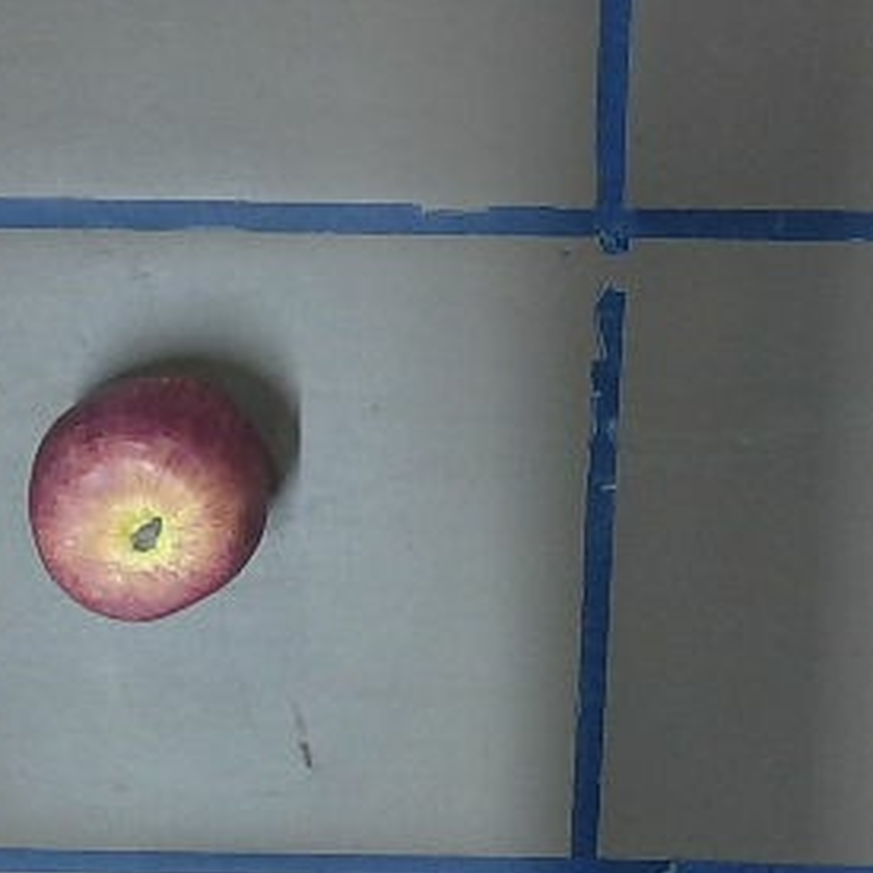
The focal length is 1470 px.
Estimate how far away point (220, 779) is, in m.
0.538
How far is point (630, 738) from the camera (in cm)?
53.3
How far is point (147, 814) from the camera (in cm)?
54.1
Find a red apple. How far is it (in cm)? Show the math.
Pixel: (153, 468)
Edges: (44, 566), (253, 426)
Size in the image = sqrt((253 - 44)^2 + (566 - 426)^2) = 252 px
True size: about 7.8 cm
Distance = focal length * true size / size in the image = 1470 * 7.8 / 252 = 45.5 cm
